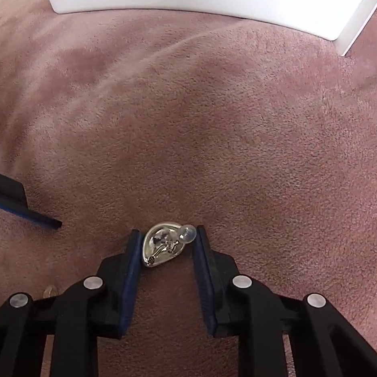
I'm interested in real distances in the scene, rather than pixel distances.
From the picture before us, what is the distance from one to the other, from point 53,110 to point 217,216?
0.387ft

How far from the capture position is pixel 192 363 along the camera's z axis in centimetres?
8.5

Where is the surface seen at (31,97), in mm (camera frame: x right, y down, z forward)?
(-106, -61, 134)

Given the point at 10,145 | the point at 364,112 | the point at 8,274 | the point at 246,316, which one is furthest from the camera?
the point at 364,112

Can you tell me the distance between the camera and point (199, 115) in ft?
0.448

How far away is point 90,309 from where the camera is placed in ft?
0.222

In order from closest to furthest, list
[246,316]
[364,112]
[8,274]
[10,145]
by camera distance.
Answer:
1. [246,316]
2. [8,274]
3. [10,145]
4. [364,112]

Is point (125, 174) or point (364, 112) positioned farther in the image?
point (364, 112)

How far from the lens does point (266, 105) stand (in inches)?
5.57

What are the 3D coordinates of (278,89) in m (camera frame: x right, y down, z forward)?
(0.061, -0.065, 0.148)

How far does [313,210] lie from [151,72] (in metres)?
0.128

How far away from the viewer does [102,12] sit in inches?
6.64

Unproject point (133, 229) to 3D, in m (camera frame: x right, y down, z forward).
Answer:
(-0.025, 0.019, 0.111)

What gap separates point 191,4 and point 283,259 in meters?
0.202

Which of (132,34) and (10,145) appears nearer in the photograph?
(10,145)

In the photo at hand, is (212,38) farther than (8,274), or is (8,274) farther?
(212,38)

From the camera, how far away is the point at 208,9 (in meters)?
0.173

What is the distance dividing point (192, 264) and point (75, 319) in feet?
0.186

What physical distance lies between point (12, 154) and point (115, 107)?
0.072 metres

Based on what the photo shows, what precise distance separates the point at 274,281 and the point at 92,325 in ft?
0.249

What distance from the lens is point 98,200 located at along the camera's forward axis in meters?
0.116

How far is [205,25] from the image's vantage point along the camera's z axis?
17.1cm

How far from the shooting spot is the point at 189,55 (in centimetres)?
15.4
